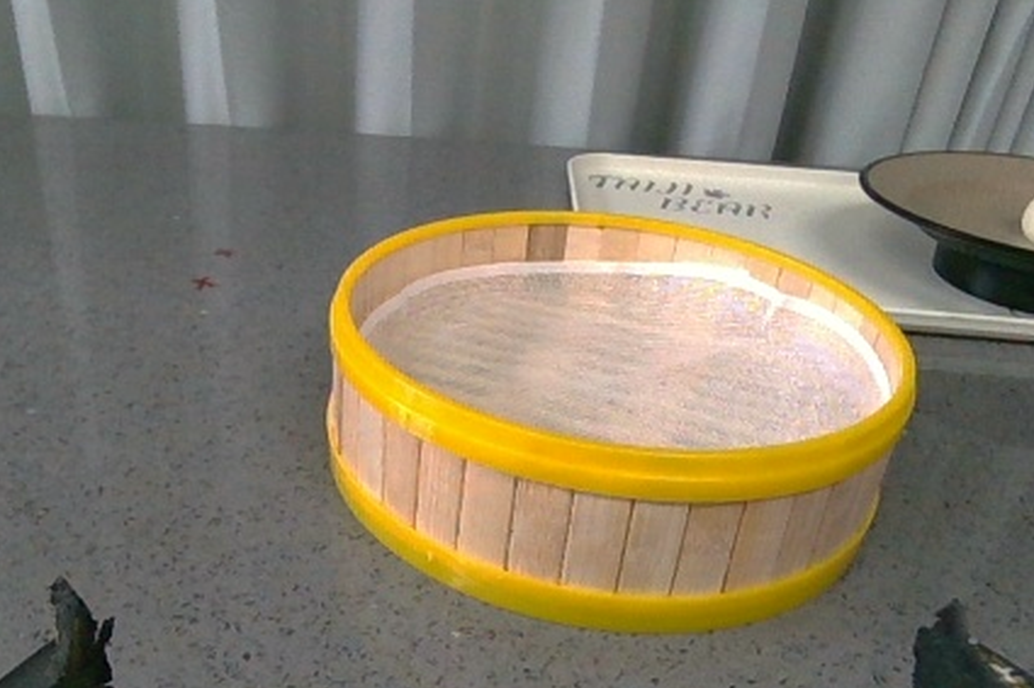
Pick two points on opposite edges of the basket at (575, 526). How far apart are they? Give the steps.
True span ≈ 18.6 cm
Opposite edges: (334, 376), (884, 467)
Apparent span = √((884 − 334)² + (467 − 376)²) = 557 px
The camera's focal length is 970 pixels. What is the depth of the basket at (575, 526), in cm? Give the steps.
Depth = focal length × true span / apparent span = 970 × 18.6 / 557 = 32.4 cm
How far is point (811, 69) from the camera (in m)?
0.797
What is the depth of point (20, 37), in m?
0.787
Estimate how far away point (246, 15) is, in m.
0.772
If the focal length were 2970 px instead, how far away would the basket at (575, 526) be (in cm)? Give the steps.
Depth = focal length × true span / apparent span = 2970 × 18.6 / 557 = 99.2 cm
